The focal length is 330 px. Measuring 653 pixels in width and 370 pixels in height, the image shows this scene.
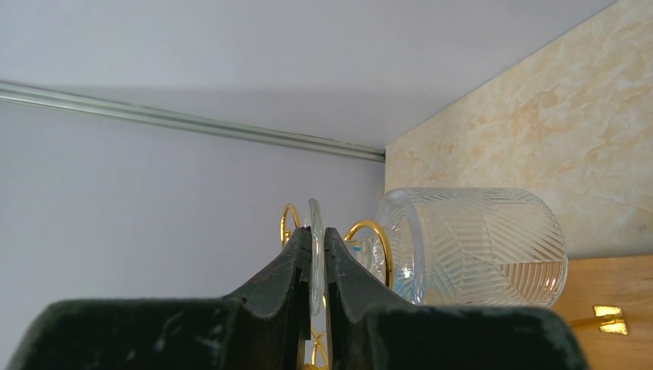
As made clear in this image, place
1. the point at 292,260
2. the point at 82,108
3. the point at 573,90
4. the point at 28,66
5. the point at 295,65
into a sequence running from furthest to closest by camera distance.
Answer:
the point at 82,108 > the point at 28,66 > the point at 295,65 > the point at 573,90 > the point at 292,260

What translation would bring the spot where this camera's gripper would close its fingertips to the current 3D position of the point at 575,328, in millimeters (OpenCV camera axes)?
(277, 134, 211)

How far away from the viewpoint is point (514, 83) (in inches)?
20.09

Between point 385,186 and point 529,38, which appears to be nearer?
point 529,38

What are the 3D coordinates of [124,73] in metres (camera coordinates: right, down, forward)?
(-0.378, -0.212, 0.615)

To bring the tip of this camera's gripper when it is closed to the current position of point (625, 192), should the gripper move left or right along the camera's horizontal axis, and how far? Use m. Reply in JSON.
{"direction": "right", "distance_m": 0.322}

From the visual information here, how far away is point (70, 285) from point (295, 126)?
0.578 metres

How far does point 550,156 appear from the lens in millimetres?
437

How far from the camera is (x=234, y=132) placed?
2.656ft

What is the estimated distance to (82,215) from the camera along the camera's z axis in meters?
0.691

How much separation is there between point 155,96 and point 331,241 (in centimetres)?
71.1

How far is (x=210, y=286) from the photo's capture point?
2.451ft

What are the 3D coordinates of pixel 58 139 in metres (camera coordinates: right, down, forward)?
(-0.573, -0.103, 0.702)

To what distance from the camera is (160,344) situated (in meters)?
0.031

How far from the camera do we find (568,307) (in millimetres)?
371

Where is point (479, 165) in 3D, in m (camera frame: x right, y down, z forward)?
(0.257, -0.037, 0.560)

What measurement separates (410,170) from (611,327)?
0.476 meters

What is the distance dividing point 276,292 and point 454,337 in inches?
2.07

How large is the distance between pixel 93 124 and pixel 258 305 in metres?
0.846

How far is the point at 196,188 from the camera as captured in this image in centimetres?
77.6

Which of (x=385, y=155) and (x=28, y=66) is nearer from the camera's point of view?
(x=28, y=66)

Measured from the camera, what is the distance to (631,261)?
0.323 metres

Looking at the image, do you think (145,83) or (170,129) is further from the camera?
(170,129)

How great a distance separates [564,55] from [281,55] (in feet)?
1.329

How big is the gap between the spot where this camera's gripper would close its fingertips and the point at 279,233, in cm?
68.8

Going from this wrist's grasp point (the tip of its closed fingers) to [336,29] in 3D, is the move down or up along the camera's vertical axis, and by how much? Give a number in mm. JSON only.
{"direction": "up", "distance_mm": 247}

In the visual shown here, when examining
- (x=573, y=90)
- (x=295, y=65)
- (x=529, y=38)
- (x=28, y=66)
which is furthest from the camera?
(x=28, y=66)
